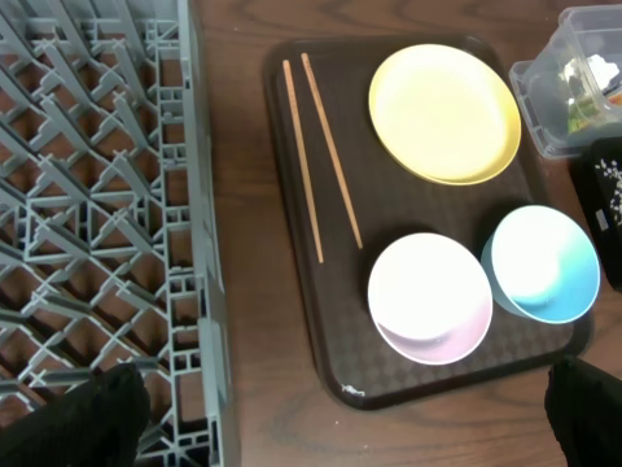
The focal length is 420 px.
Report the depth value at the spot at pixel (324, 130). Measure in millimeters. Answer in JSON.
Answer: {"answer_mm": 465}
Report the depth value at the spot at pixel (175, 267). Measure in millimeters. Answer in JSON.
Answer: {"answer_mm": 390}
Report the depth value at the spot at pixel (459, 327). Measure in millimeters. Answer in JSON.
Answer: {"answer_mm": 403}
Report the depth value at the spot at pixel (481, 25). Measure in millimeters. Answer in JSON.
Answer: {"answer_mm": 545}
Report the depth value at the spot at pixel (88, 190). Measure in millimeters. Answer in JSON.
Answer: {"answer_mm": 400}
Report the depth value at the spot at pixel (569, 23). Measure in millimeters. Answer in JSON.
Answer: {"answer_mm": 425}
